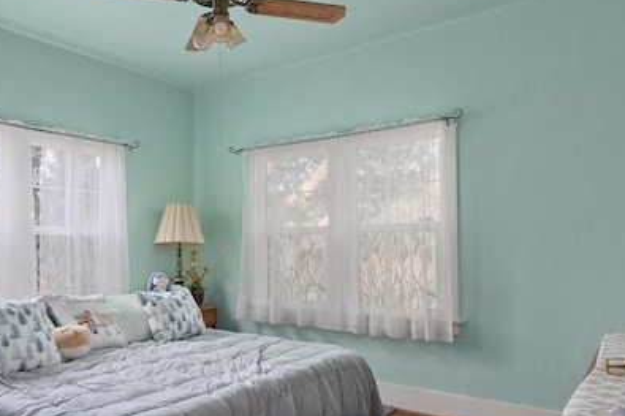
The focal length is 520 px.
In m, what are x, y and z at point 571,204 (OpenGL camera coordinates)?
(1.50, 0.01, -3.31)

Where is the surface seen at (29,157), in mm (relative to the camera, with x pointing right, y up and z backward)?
(-1939, 350, -3355)

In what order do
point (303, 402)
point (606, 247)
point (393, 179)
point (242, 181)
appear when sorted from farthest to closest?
point (242, 181), point (393, 179), point (606, 247), point (303, 402)

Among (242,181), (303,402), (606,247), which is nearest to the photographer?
(303,402)

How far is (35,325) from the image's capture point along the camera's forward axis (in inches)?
96.9

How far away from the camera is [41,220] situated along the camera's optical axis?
3.45 m

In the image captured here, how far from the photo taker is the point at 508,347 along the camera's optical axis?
3430 mm

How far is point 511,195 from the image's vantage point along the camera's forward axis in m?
3.48

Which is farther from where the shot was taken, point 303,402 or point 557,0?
point 557,0

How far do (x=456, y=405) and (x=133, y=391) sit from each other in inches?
93.2

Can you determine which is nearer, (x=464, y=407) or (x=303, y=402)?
(x=303, y=402)

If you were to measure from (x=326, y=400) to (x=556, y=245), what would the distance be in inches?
69.0

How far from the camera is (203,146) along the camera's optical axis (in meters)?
4.83

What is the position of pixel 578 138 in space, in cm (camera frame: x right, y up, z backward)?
(153, 40, -331)

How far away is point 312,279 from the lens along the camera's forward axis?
4099 mm

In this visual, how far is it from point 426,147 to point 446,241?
66 centimetres

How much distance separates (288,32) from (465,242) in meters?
1.87

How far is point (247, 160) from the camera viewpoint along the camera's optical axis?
4.47 metres

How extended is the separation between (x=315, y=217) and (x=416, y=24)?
1.53 meters

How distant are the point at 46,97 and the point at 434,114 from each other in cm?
274

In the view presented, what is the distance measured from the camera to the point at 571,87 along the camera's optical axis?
3.35 meters

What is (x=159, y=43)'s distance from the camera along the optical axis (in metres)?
3.74

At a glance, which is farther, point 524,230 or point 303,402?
point 524,230
